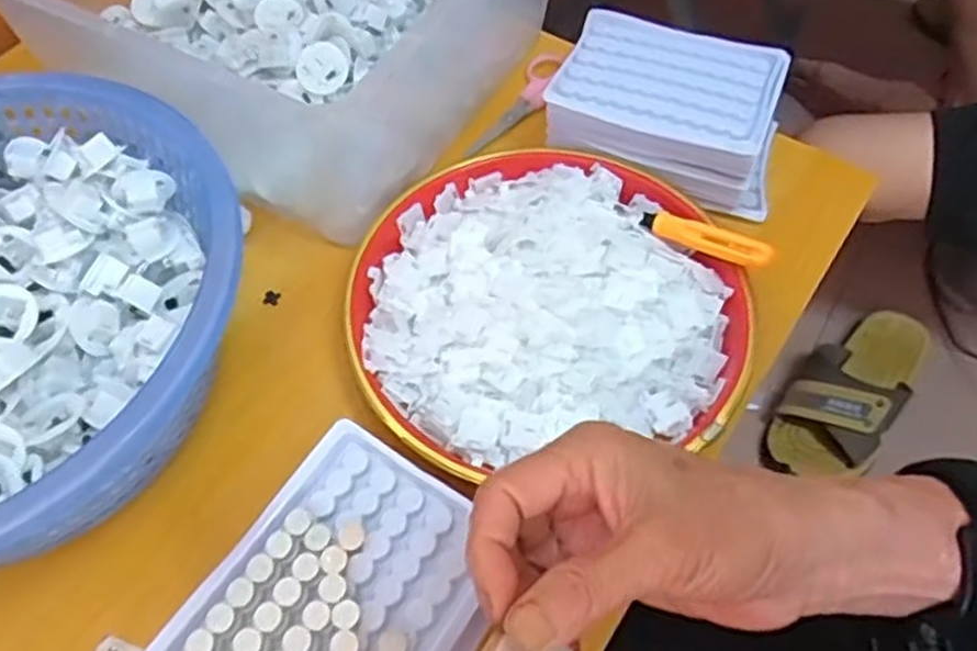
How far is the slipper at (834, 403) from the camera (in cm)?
95.5
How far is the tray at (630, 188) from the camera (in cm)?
46.3
